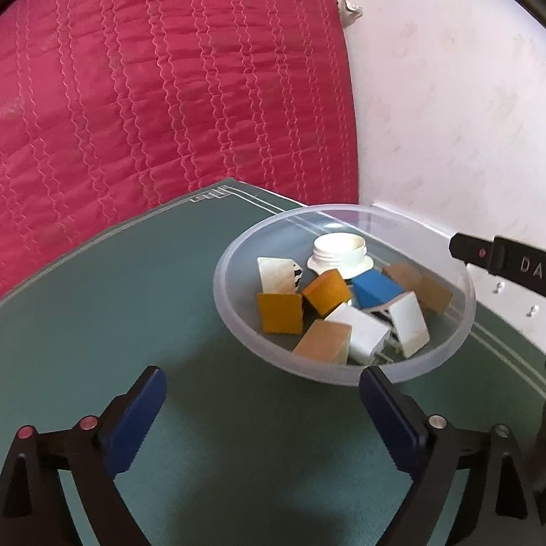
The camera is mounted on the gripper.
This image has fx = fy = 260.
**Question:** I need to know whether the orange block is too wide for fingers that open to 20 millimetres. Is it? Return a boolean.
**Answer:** True

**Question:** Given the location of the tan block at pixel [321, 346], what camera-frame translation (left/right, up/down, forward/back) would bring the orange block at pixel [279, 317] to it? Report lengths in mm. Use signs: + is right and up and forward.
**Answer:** (25, -16, -26)

